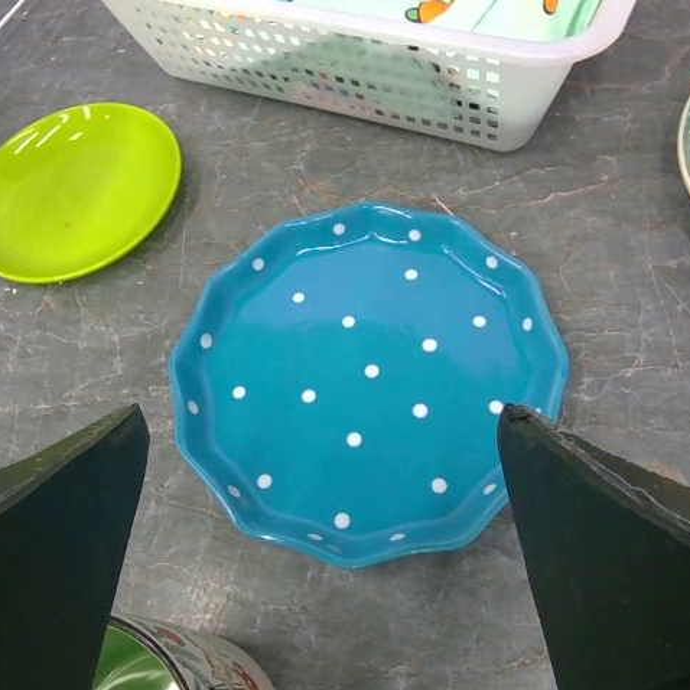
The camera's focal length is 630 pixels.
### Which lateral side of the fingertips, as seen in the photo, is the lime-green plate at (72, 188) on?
Left.

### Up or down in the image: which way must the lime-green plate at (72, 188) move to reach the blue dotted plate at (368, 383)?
Down.

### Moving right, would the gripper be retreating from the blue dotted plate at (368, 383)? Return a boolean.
False

